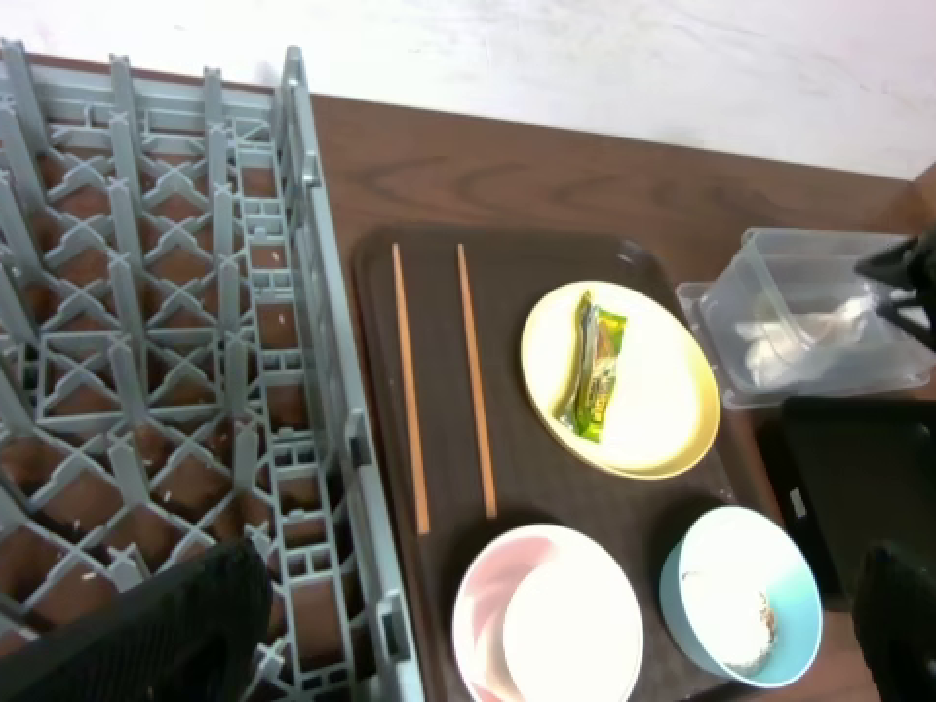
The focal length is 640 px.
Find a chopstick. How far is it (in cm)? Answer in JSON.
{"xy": [467, 305], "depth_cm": 51.8}
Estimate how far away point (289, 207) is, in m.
0.47
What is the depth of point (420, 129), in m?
0.61
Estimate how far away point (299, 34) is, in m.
0.53
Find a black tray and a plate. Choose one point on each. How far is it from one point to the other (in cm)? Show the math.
Black tray: pixel (880, 467), depth ≈ 62.4 cm
Plate: pixel (662, 418), depth ≈ 54.2 cm
Difference across the image ≈ 23.8 cm
Depth difference = 62.4 − 54.2 = 8.2 cm
Distance = √(difference across the image² + depth difference²) = √(23.8² + 8.2²) = 25.2 cm
